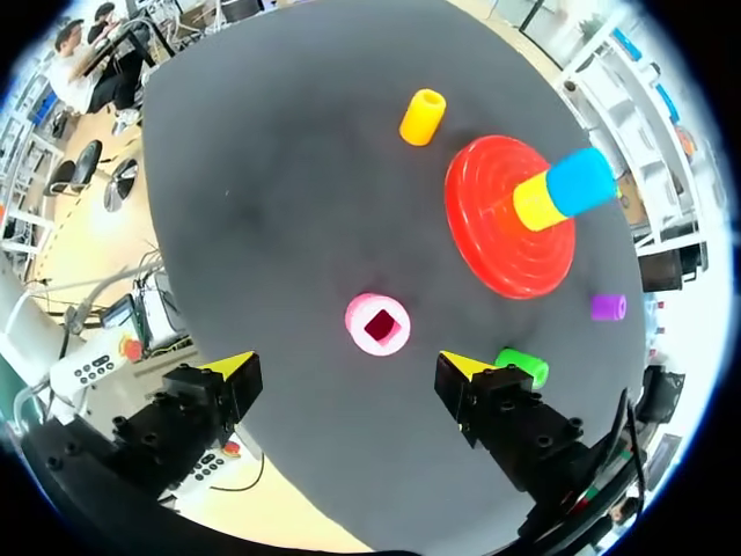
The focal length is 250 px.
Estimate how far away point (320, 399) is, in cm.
18.4
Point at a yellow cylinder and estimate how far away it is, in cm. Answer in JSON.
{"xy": [425, 110], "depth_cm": 16.4}
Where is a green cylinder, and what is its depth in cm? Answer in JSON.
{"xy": [536, 367], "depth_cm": 14.4}
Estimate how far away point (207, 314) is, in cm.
18.4
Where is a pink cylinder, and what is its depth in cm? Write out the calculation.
Position in the image: (376, 321)
Edge pixels: (356, 344), (398, 302)
Apparent size = sqrt((398 - 356)^2 + (344 - 302)^2) = 59 px
Physical size: about 3.4 cm
Distance from the camera = focal length * physical size / apparent size = 250 * 3.4 / 59 = 14.4 cm
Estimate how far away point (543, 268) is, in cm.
18.2
